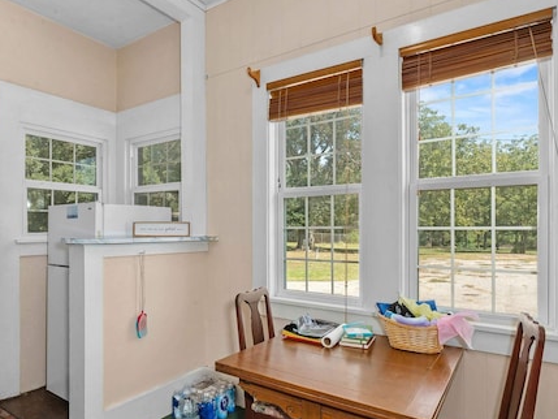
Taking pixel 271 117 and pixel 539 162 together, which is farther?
pixel 271 117

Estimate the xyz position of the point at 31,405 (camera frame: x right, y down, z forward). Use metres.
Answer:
(-1.88, 1.49, 2.65)

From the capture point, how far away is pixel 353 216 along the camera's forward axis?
247 cm

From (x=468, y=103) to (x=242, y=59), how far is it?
157 cm

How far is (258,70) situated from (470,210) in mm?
1643

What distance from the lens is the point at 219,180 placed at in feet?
9.76

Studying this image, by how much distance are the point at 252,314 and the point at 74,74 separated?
2.83 meters

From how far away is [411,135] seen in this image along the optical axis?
2307mm

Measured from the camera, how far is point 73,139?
3.42m

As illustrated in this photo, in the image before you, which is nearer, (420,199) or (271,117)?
(420,199)

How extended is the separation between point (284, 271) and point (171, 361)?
1.07 metres

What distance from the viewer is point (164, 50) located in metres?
3.44

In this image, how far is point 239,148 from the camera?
2.86 meters

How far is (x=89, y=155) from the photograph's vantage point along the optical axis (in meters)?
3.59

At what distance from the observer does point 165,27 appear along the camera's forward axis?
136 inches

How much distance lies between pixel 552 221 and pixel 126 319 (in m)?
2.40

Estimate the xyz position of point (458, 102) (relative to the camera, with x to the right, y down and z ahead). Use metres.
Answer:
(0.96, -0.58, 2.22)

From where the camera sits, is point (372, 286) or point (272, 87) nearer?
point (372, 286)

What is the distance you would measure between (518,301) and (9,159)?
354 centimetres

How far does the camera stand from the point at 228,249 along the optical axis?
291cm

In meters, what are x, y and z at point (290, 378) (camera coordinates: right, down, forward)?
(0.04, 0.67, 1.50)
